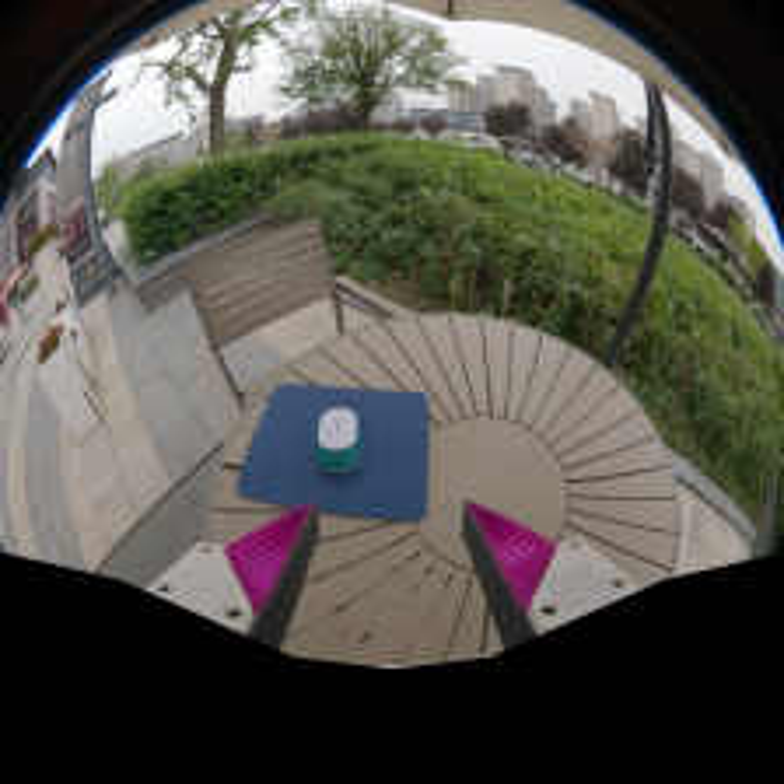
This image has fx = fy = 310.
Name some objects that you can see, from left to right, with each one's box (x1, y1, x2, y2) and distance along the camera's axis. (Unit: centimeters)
1. brown wooden chair: [186, 217, 399, 406]; 82.9 cm
2. blue mouse pad: [238, 385, 427, 522]; 38.6 cm
3. white and teal mouse: [315, 410, 360, 472]; 37.7 cm

